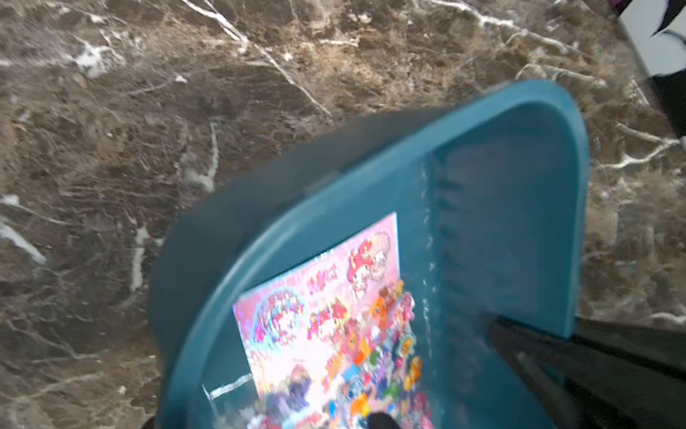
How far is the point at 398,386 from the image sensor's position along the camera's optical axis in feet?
0.691

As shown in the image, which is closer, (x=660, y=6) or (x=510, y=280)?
(x=510, y=280)

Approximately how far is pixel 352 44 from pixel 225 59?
130 mm

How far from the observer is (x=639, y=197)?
0.502 metres

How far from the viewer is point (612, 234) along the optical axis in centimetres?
45.4

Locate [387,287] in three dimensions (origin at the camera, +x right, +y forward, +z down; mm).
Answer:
(19, 192, 34)

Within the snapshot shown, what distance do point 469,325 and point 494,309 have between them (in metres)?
0.017

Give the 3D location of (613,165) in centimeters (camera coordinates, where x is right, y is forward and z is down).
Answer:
(29.5, 50.0, -5.2)

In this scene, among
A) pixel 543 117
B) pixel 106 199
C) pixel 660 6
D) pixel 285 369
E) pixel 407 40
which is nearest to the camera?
pixel 543 117

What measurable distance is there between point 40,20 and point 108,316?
0.203m

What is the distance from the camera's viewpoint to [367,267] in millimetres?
180

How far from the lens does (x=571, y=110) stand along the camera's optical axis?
13.8 centimetres

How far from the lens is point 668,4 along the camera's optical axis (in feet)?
2.187

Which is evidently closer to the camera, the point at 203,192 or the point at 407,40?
the point at 203,192

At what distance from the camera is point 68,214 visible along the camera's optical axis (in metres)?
0.200

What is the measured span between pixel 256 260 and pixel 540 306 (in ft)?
0.526

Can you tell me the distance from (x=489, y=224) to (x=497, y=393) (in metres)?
0.092

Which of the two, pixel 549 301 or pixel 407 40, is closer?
pixel 549 301

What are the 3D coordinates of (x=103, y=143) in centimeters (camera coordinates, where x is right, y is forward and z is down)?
(-16.0, 22.3, -4.5)

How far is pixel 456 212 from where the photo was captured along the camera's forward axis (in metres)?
0.194

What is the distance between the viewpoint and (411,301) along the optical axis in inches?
8.10

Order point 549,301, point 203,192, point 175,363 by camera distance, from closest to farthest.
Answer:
point 175,363 → point 549,301 → point 203,192

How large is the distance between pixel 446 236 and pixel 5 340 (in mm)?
238
